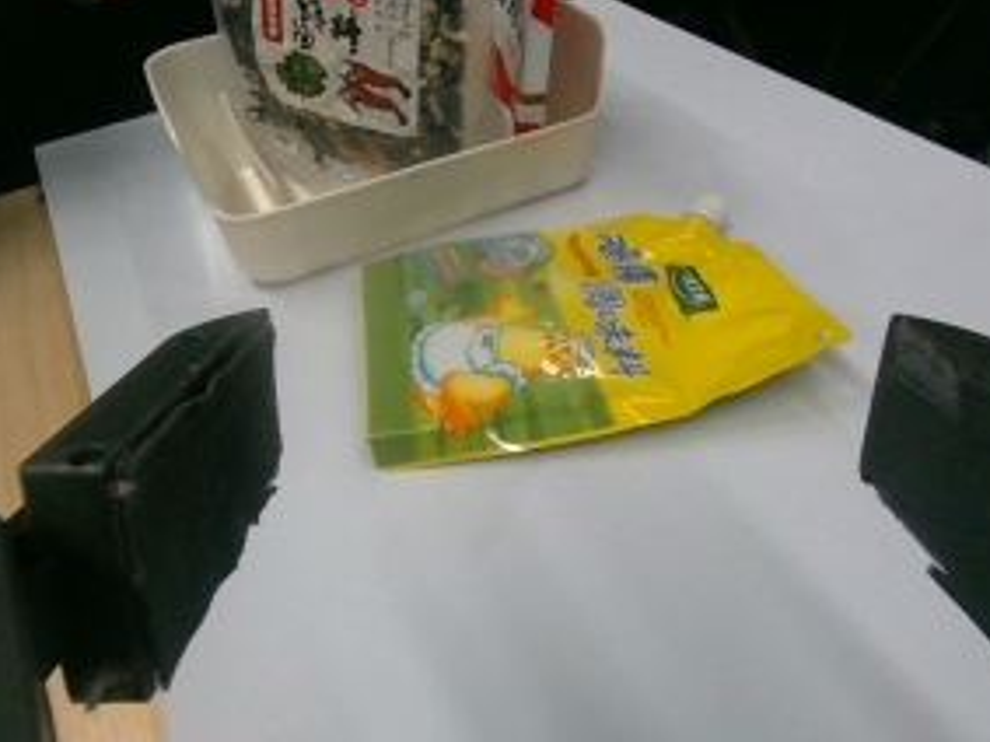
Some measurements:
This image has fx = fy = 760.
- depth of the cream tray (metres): 0.381
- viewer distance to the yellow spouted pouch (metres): 0.333
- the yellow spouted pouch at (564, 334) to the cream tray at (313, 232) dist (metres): 0.140
